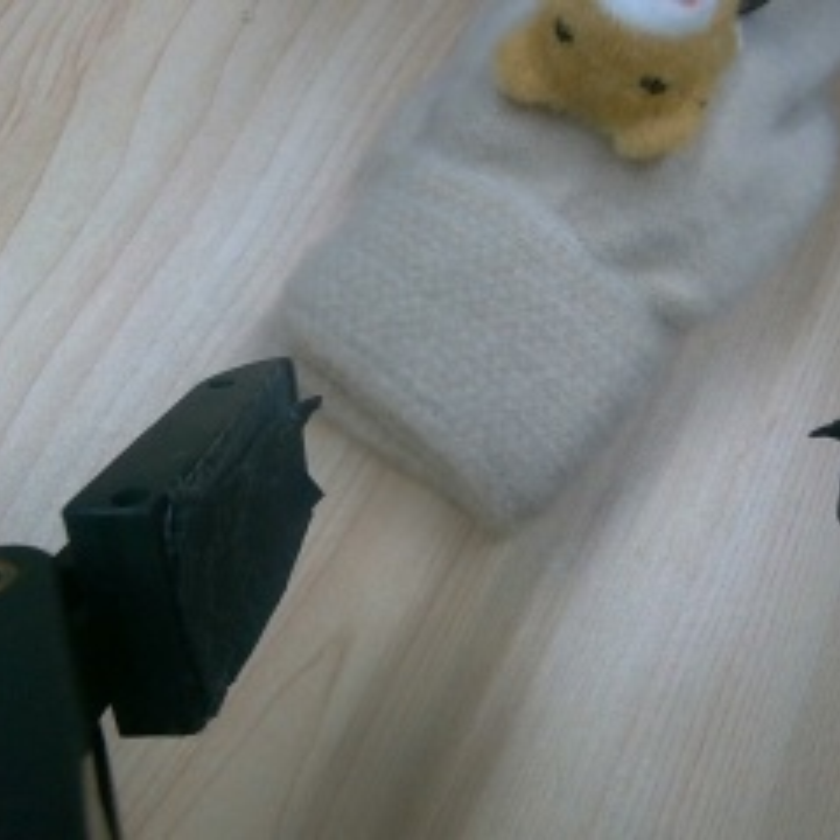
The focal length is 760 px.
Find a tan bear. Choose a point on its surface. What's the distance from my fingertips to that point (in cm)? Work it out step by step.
Where the fingertips would meet: pixel (558, 387), depth ≈ 10.8 cm
Tan bear: pixel (621, 61), depth ≈ 14.2 cm
Forward = object depth - fingertip depth = 14.2 - 10.8 = 3.4 cm
Right of the fingertips ≈ 1.3 cm
Down from the fingertips ≈ -6.3 cm
Total distance = √(forward² + right² + down²) = √(3.4² + 1.3² + (-6.3)²) = 7.3 cm
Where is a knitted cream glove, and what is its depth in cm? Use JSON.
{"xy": [516, 271], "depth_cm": 16.7}
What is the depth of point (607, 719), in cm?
17.4
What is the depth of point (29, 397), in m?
0.17
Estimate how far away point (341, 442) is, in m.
0.18
